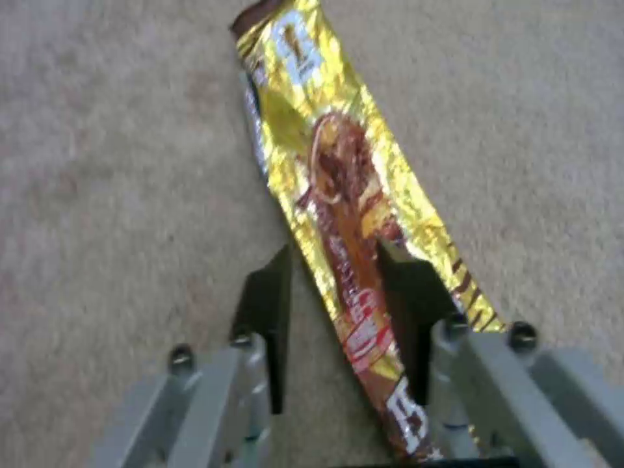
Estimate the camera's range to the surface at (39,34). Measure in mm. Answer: 155 millimetres or so.
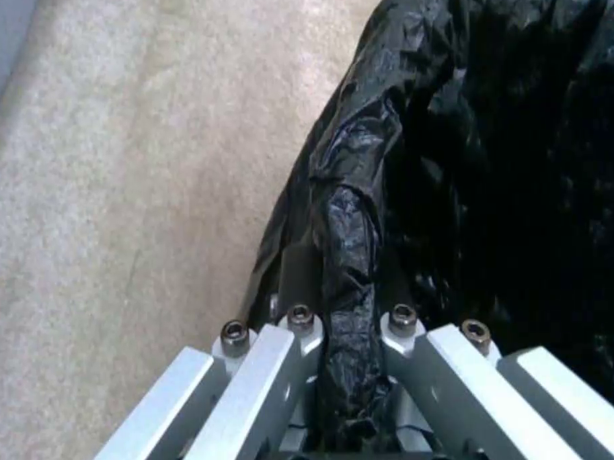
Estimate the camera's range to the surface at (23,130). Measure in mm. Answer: 353 millimetres or so.
